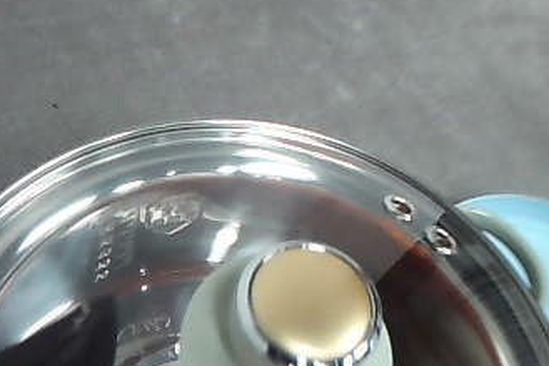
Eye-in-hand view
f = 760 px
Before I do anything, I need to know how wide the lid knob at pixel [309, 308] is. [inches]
1.7 in
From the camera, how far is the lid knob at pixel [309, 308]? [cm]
That's 22.9 cm.
